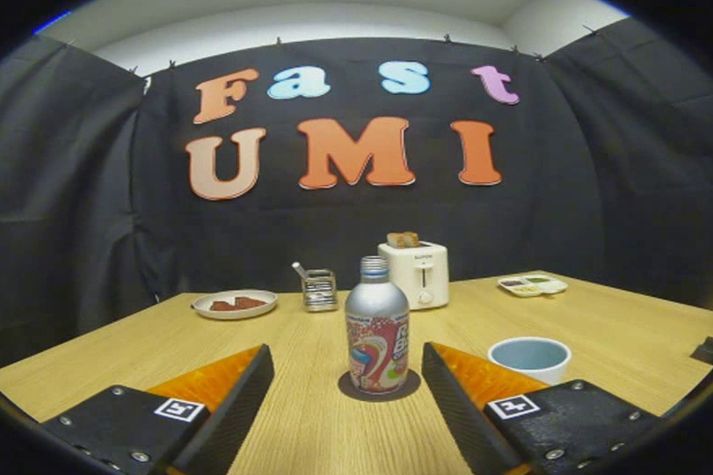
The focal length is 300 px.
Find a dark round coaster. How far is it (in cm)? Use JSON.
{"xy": [380, 397], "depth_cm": 28.2}
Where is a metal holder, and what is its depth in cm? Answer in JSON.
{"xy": [318, 288], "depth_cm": 63.2}
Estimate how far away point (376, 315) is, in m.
0.275
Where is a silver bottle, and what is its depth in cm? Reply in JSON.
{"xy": [376, 326], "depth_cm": 27.5}
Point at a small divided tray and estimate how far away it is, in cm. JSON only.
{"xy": [532, 284], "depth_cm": 58.3}
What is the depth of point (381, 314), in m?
0.275
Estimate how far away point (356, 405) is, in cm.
27.2
